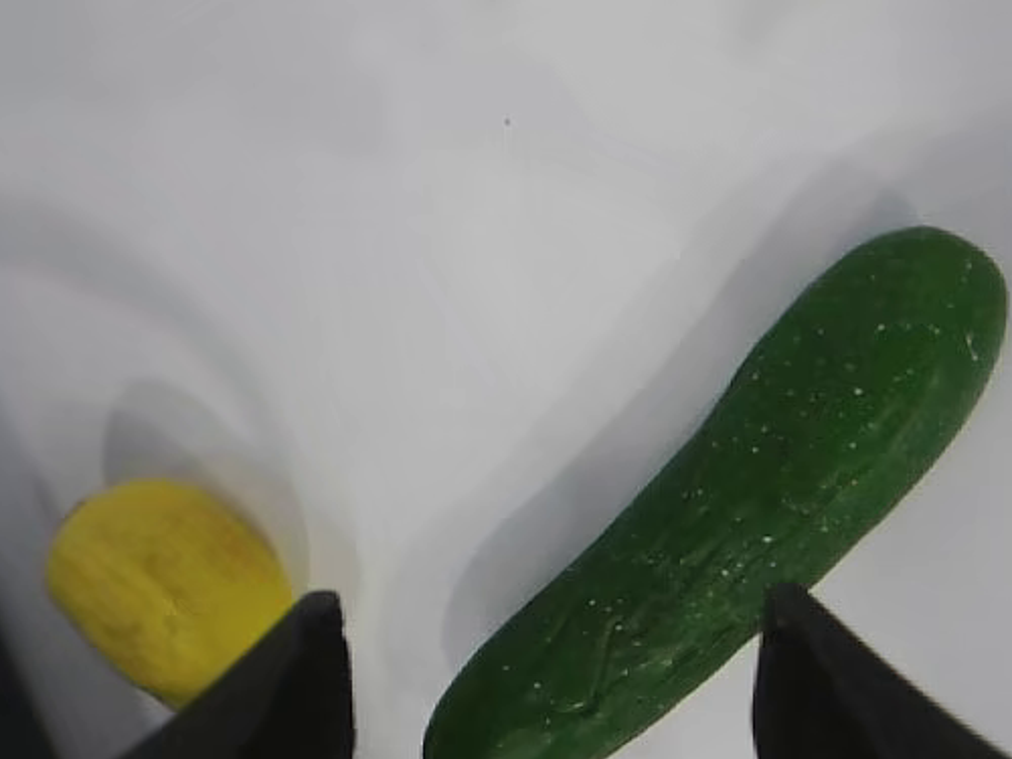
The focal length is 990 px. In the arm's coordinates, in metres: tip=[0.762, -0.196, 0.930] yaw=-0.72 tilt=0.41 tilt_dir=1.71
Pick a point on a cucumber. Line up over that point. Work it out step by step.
Cucumber: at (753, 509)
Where the gripper would land: (686, 490)
Offset right in the picture ~ 0.015 m
Offset up in the picture ~ -0.003 m
Picture right, in the arm's axes = (cos(yaw), sin(yaw)) = (cos(-0.72), sin(-0.72)) = (0.752, -0.659)
Picture up, in the arm's axes = (-sin(yaw), cos(yaw)) = (0.659, 0.752)
Move = offset right * picture right + offset up * picture up = 0.015 * (0.752, -0.659) + (-0.003) * (0.659, 0.752) = (0.009, -0.012) m
New position = tip + move = (0.762, -0.196) + (0.009, -0.012) = (0.771, -0.208) m
Length of the move = sqrt(0.009**2 + (-0.012)**2) = 0.015 m
Lined up before the move (within 0.02 m)? 0.015 < 0.02, so yes
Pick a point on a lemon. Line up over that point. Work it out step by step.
Lemon: at (169, 587)
Where the gripper would land: (686, 490)
Offset right in the picture ~ -0.136 m
Offset up in the picture ~ -0.033 m
Picture right, in the arm's axes = (cos(yaw), sin(yaw)) = (cos(-0.72), sin(-0.72)) = (0.752, -0.659)
Picture up, in the arm's axes = (-sin(yaw), cos(yaw)) = (0.659, 0.752)
Move = offset right * picture right + offset up * picture up = -0.136 * (0.752, -0.659) + (-0.033) * (0.659, 0.752) = (-0.124, 0.065) m
New position = tip + move = (0.762, -0.196) + (-0.124, 0.065) = (0.638, -0.131) m
Length of the move = sqrt((-0.124)**2 + 0.065**2) = 0.140 m
Lined up before the move (within 0.02 m)? 0.140 >= 0.02, so no
